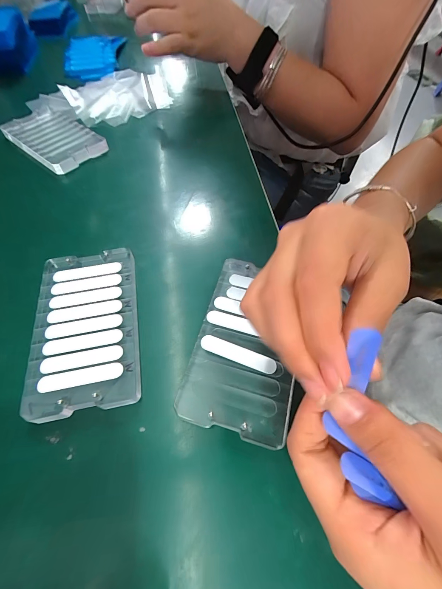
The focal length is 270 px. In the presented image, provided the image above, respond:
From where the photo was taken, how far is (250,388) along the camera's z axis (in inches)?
6.55

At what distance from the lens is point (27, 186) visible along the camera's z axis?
0.928 ft

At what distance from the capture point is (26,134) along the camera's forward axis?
0.314 meters

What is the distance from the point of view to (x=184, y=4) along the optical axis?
0.299m

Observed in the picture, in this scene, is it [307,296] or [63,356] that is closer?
[307,296]

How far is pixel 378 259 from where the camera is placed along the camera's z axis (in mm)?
133

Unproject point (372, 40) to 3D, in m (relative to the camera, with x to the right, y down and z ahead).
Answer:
(0.184, -0.310, 0.325)

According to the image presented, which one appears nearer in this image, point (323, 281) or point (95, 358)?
point (323, 281)

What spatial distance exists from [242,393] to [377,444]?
7.9cm

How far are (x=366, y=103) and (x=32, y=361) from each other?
17.88 inches

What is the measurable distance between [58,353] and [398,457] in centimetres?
19.1

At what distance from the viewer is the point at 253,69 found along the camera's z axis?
14.12 inches

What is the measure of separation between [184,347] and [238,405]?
0.057m

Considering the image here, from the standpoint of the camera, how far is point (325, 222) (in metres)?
0.122

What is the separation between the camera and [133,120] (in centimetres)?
35.1

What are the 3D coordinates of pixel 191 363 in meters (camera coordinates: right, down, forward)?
(-0.019, 0.045, 0.175)

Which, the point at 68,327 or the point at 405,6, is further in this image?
the point at 405,6

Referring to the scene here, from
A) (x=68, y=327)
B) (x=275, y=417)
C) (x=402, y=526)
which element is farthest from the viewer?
(x=68, y=327)

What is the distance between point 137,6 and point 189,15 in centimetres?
7.8

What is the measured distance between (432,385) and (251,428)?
0.186 metres

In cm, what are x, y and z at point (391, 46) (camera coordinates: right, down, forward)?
(20.6, -29.9, 32.1)

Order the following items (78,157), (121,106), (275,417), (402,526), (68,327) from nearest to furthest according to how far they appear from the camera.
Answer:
(402,526), (275,417), (68,327), (78,157), (121,106)

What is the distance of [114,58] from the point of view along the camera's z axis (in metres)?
0.431
